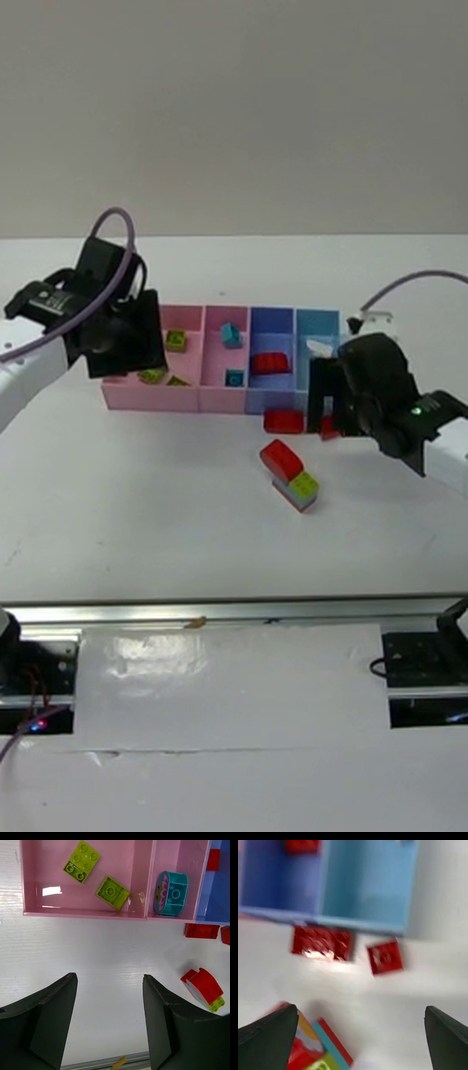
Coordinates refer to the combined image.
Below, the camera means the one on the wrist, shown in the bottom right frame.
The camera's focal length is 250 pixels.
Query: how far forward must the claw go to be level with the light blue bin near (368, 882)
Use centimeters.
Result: 16.7 cm
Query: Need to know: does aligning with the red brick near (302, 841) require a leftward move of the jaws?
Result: yes
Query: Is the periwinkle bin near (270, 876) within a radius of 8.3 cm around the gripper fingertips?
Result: no
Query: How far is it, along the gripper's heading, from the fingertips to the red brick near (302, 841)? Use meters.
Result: 0.187 m
